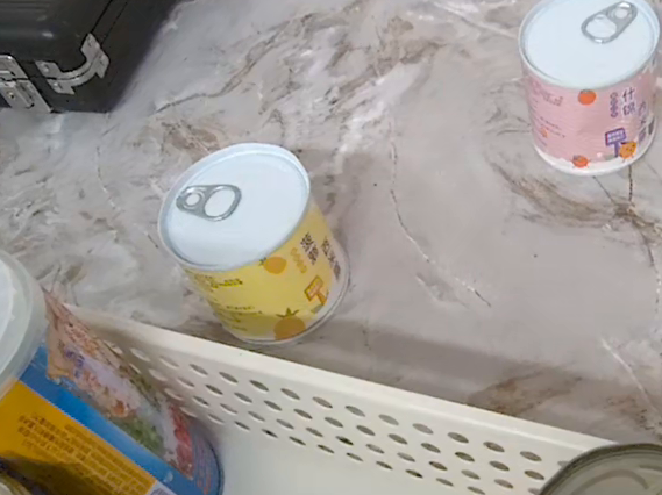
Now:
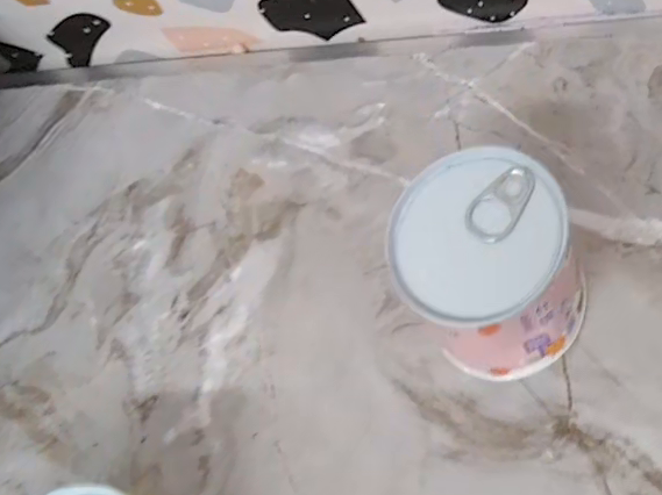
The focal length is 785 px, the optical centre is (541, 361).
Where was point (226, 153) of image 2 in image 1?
[387, 5]
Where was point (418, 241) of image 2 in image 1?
[542, 35]
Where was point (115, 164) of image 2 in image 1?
[298, 0]
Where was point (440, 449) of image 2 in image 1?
[522, 212]
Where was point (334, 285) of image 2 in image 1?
[457, 98]
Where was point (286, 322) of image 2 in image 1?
[415, 116]
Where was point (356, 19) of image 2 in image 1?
out of view
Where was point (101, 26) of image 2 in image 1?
out of view
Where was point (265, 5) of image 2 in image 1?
out of view
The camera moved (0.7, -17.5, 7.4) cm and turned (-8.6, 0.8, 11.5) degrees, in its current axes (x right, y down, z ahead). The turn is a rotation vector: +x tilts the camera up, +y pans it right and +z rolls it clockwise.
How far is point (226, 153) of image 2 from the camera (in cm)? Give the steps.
In image 1: (387, 5)
Lens distortion: small, but non-square pixels can throw off triangulation
Depth ~ 42.8 cm
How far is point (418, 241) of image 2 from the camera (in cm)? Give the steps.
In image 1: (542, 35)
Lens distortion: small, but non-square pixels can throw off triangulation
Depth ~ 31.8 cm
